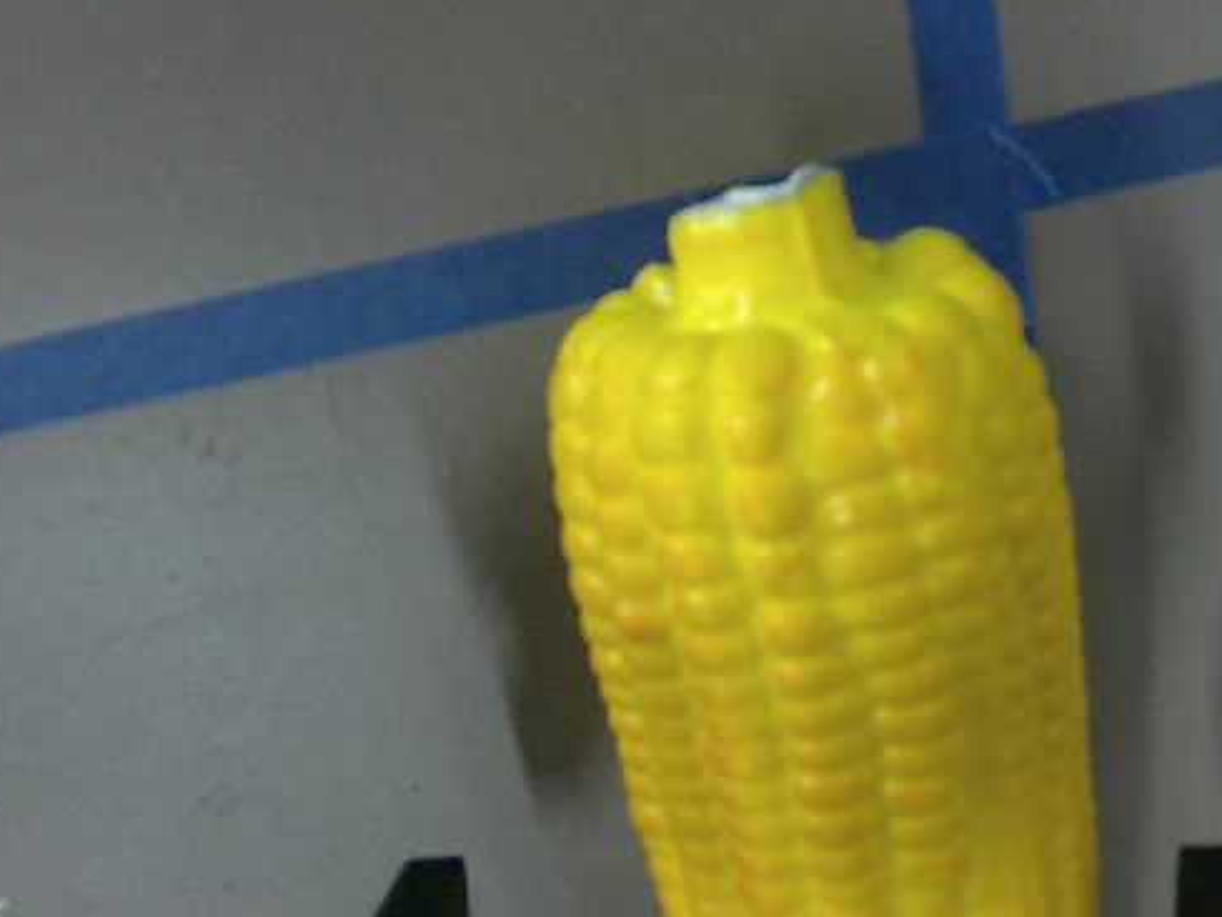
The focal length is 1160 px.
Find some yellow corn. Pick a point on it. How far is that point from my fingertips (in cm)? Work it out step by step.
Where the fingertips would meet: at (815, 878), depth ≈ 16.0 cm
Yellow corn: at (810, 462), depth ≈ 9.7 cm
Ahead = object depth − fingertip depth = 9.7 − 16.0 = -6.3 cm
Right of the fingertips ≈ -0.5 cm
Down from the fingertips ≈ -5.8 cm
Total distance = √(ahead² + right² + down²) = √((-6.3)² + (-0.5)² + (-5.8)²) = 8.6 cm
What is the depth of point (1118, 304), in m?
0.141
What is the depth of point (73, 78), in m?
0.123
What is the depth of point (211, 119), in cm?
12.6
